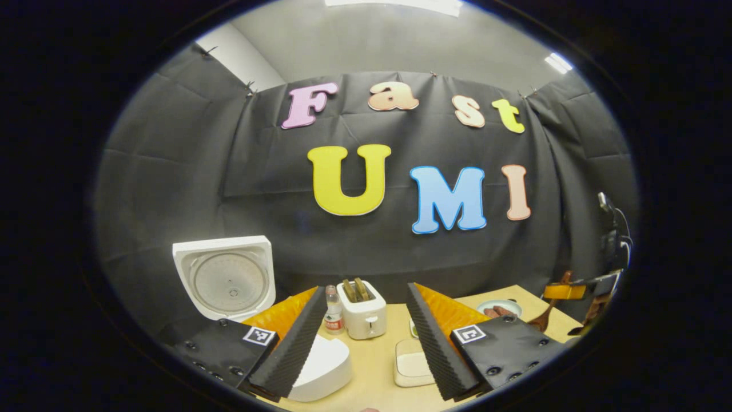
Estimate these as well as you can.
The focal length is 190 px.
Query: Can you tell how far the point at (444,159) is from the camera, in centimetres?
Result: 74.7 centimetres.
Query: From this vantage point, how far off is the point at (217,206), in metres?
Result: 0.723 metres.
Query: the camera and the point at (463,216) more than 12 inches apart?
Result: Yep.
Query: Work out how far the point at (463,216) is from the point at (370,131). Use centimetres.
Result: 60.8 centimetres.
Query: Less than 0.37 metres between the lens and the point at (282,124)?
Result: Nope.
